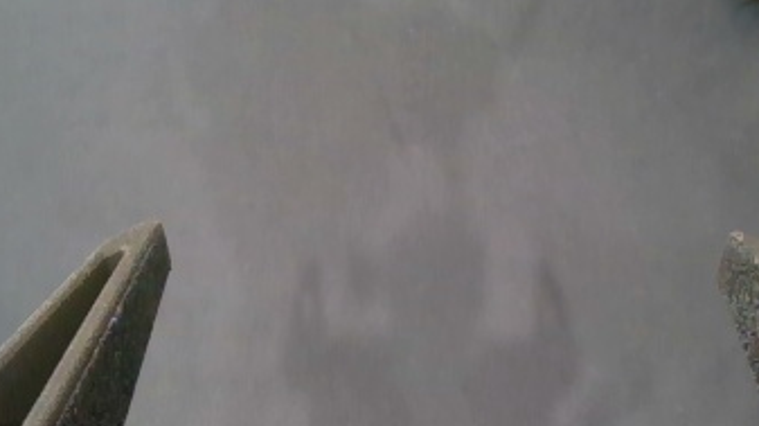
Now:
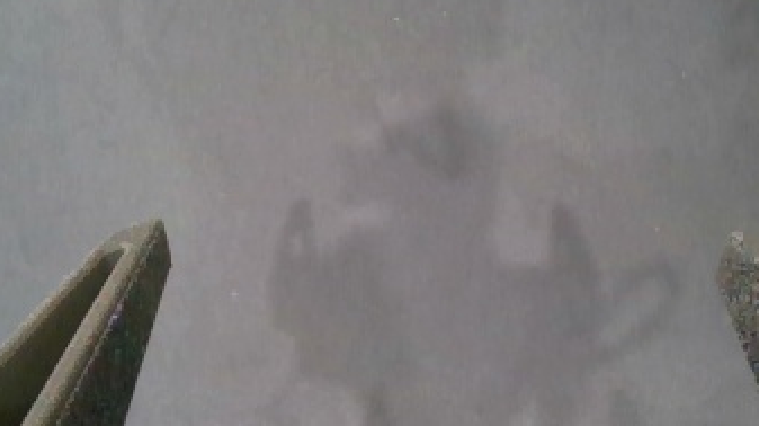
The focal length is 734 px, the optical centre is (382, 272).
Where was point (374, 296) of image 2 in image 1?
[375, 277]
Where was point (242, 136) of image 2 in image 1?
[267, 124]
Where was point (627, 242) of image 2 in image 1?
[606, 240]
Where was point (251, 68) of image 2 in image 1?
[280, 65]
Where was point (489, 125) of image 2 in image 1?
[487, 127]
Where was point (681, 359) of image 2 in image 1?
[654, 353]
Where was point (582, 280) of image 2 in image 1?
[565, 273]
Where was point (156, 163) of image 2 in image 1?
[188, 143]
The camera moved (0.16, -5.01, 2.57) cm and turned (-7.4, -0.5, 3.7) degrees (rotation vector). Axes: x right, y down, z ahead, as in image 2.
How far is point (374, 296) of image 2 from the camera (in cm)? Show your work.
Same point in image 1: (375, 277)
Lens distortion: small
With the camera's turn undone = (375, 277) rotated by (7.4, 0.5, -3.7) degrees = (379, 182)
Shift in y = 182 − 296 = -114 px
Pixels from centre = 182 − 272 = -90 px
Depth = (focal length × move down − pixels from centre × move ahead) / shift = (734 × (-5.01) − (-90) × 2.57) / (-114) = (-3677.34 − (-231.3)) / (-114) = -3446.04 / (-114) = 30.2 cm
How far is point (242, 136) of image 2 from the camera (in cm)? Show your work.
Same point in image 1: (267, 124)
Lens distortion: small
With the camera's turn undone = (267, 124) rotated by (7.4, 0.5, -3.7) degrees = (257, 30)
Shift in y = 30 − 136 = -106 px
Pixels from centre = 30 − 272 = -242 px
Depth = (focal length × move down − pixels from centre × move ahead) / shift = (734 × (-5.01) − (-242) × 2.57) / (-106) = (-3677.34 − (-621.94)) / (-106) = -3055.4 / (-106) = 28.8 cm
